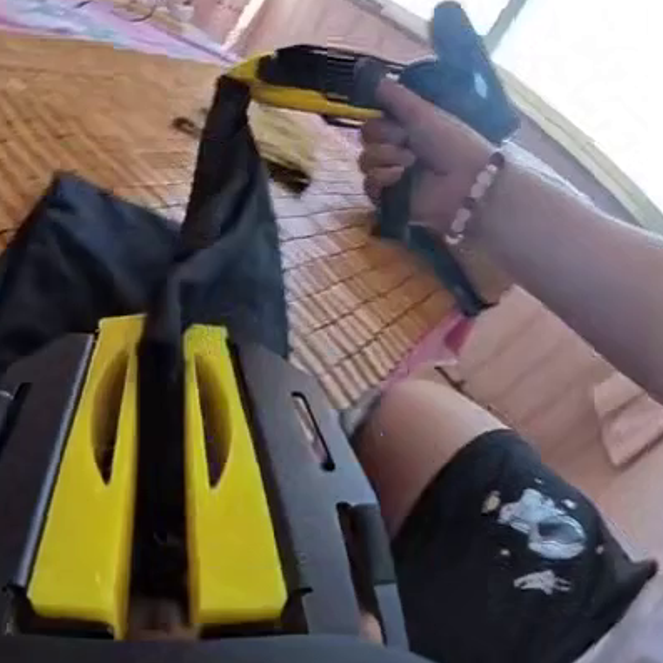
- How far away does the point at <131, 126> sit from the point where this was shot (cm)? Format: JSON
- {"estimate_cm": 56.1}
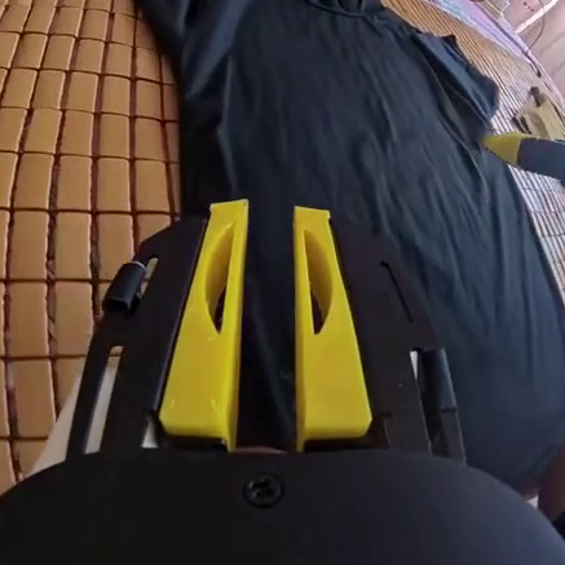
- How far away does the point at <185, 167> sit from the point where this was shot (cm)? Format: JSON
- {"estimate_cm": 22.4}
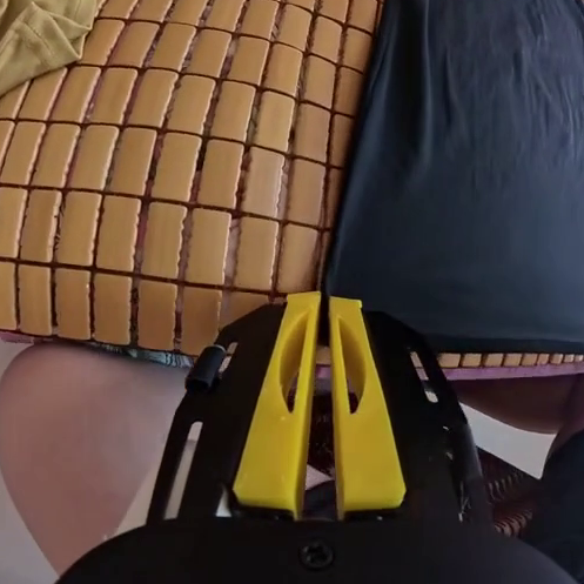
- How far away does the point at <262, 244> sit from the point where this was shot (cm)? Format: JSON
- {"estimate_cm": 17.5}
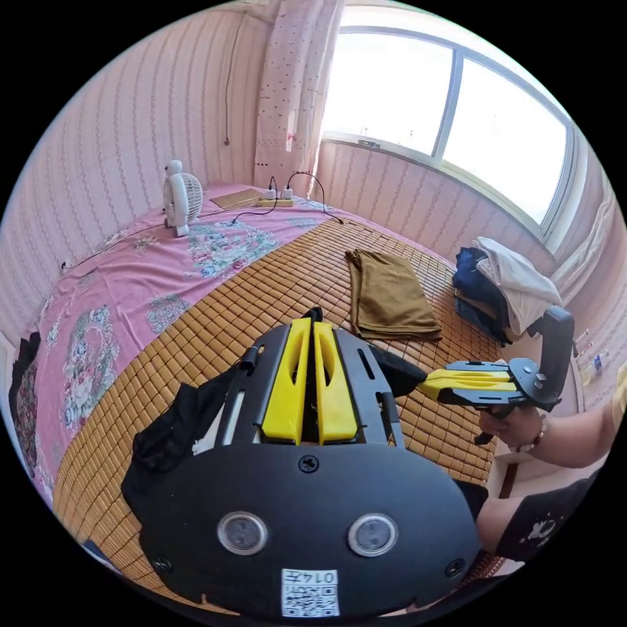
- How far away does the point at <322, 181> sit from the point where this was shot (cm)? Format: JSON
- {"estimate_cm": 121.5}
